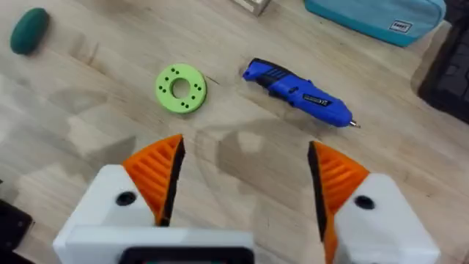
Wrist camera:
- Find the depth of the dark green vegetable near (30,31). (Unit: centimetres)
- It's roughly 46.5 cm from the lens.
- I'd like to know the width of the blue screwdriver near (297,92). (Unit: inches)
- About 2.1 in across.
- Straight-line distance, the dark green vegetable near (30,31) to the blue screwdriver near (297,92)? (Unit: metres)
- ~0.475 m
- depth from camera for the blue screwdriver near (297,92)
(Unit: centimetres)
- The depth is 45.9 cm.
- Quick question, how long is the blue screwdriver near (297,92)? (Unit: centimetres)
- Around 20.0 cm, longest side.
